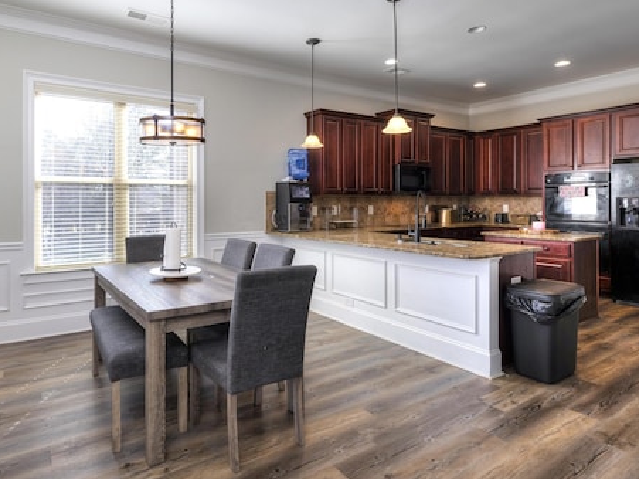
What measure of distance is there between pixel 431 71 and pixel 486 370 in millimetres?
3889

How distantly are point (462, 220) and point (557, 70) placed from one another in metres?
2.75

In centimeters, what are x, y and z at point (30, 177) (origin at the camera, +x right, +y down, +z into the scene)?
(-258, -55, 358)

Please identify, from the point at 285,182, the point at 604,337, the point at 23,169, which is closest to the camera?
the point at 23,169

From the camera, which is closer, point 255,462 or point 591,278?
point 255,462

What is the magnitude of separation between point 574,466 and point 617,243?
397cm

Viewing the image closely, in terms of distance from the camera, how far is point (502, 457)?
2274 mm

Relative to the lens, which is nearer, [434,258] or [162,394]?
[162,394]

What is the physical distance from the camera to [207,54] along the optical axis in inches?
176

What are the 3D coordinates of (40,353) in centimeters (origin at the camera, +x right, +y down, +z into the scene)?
(-228, 93, 336)

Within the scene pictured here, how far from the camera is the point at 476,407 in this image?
2.79m

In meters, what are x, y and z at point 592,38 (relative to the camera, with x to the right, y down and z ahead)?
(2.75, -2.05, 4.55)

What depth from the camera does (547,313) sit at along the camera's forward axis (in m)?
3.11

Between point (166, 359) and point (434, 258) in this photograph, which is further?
point (434, 258)

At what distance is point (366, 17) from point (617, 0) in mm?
2020

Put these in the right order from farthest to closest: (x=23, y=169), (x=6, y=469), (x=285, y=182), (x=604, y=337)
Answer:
(x=285, y=182) → (x=604, y=337) → (x=23, y=169) → (x=6, y=469)

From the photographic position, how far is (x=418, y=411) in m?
2.70

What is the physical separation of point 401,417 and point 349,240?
1.96m

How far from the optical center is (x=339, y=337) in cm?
402

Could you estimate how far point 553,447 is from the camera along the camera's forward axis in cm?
239

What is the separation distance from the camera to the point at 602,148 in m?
5.66

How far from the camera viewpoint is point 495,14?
3.88 m

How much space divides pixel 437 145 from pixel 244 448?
559 centimetres
